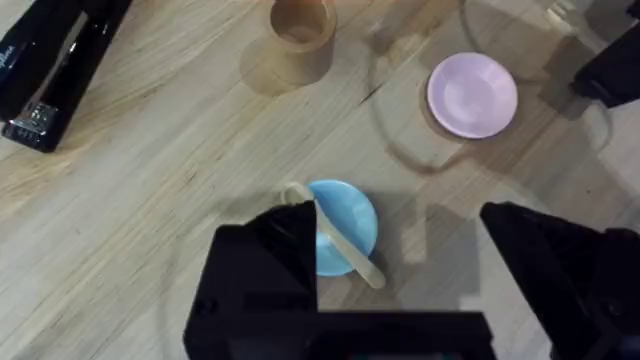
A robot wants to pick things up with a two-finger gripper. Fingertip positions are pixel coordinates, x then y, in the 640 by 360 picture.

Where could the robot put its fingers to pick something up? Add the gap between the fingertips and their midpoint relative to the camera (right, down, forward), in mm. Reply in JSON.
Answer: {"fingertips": [[432, 64], [503, 135]], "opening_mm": 90, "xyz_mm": [136, -76, 330]}

